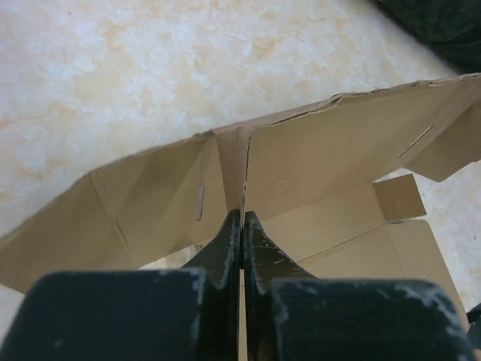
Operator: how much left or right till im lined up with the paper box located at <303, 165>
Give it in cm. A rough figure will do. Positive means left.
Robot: -5
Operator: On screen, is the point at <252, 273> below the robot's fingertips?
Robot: yes
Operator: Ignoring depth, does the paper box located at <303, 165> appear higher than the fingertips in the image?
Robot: yes
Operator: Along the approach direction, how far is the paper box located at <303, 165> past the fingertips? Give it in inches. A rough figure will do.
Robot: 4
